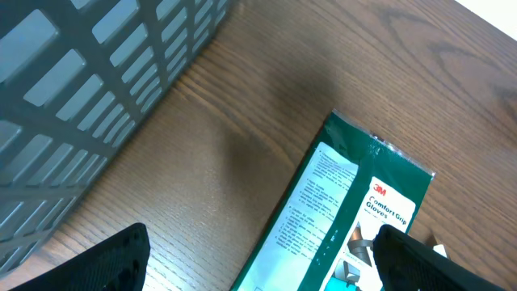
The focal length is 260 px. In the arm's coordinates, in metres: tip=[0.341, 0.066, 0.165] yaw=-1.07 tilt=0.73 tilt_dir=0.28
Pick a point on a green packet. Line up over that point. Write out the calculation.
Green packet: at (356, 190)
Spot straight below the gripper: (224, 221)
Gap right in the image: about 0.137 m
Gap up in the image: about 0.033 m
Image right, in the arm's axes = (cos(yaw), sin(yaw)) = (cos(-1.07), sin(-1.07)) = (0.480, -0.877)
Image up, in the arm's axes = (-sin(yaw), cos(yaw)) = (0.877, 0.480)
Move = gap right * image right + gap up * image up = 0.137 * (0.480, -0.877) + 0.033 * (0.877, 0.480) = (0.095, -0.104) m
New position = tip + move = (0.341, 0.066) + (0.095, -0.104) = (0.436, -0.038) m
Length of the move = sqrt(0.095^2 + (-0.104)^2) = 0.141 m
Lined up to begin with (within 0.02 m)? 0.141 >= 0.02, so no
